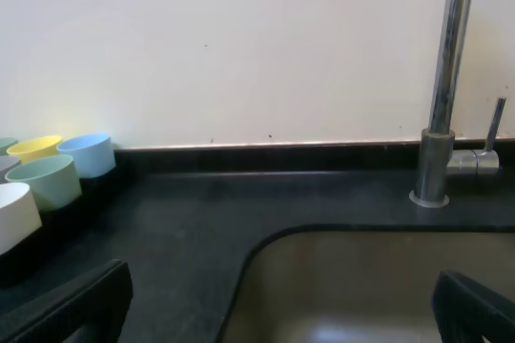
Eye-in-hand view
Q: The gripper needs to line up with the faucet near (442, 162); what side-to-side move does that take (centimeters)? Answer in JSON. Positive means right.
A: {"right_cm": 18.4}
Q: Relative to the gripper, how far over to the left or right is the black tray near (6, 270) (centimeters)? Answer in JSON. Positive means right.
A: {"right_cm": -29.5}
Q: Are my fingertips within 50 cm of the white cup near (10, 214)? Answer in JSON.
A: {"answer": true}
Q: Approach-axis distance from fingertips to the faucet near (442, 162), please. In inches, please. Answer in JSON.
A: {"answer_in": 10.5}
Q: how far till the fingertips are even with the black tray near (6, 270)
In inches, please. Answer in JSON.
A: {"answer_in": 6.3}
